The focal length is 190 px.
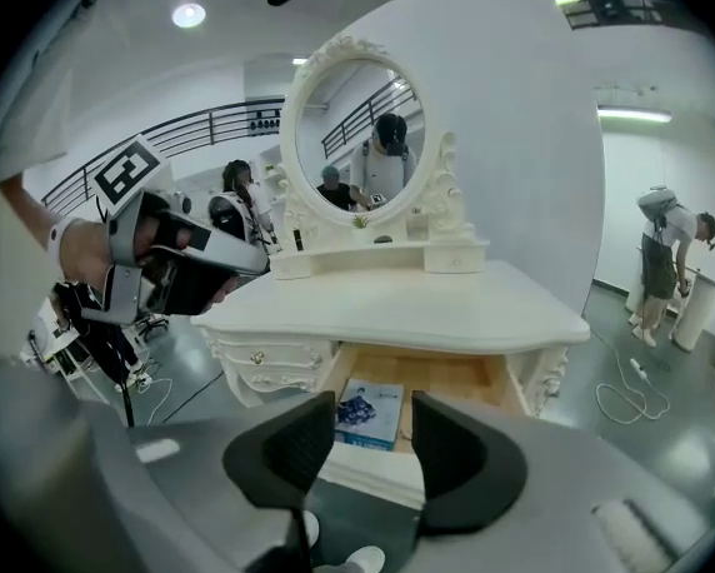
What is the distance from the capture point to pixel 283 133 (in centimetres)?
59.2

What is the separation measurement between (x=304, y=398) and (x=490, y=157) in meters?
0.84

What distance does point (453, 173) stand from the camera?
0.50 m

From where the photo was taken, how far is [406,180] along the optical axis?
22.86 inches

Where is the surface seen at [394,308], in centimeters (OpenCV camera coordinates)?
(7.3, 4.3, 37.0)

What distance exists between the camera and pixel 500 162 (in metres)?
0.50

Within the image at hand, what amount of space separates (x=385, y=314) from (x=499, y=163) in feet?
2.23

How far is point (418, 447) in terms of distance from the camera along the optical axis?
0.284 ft

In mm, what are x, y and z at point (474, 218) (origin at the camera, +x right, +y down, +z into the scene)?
(436, -263, 624)

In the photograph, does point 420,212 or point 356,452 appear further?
point 420,212

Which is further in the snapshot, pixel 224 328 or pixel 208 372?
pixel 208 372

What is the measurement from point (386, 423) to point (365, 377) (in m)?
0.12

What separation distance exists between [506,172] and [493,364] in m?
0.65

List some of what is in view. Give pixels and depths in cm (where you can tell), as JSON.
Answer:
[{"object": "drawer", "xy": [463, 373], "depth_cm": 33.5}, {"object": "book", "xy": [370, 413], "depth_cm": 28.3}, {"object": "person", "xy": [665, 259]}, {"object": "oval mirror", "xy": [354, 135]}]

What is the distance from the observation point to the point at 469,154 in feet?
1.82

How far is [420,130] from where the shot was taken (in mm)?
500

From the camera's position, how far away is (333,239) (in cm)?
69.5

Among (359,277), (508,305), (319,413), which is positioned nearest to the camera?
(319,413)
